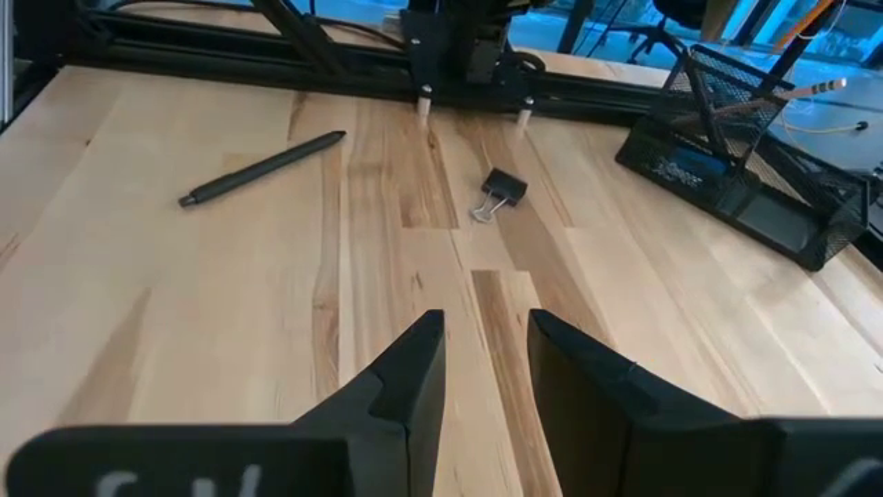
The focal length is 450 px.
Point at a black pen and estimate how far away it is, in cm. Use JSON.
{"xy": [262, 169], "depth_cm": 32.5}
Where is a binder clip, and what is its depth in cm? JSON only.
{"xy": [500, 192], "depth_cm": 36.4}
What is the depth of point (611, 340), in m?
0.29
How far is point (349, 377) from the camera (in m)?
0.24
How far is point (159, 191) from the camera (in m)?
0.30
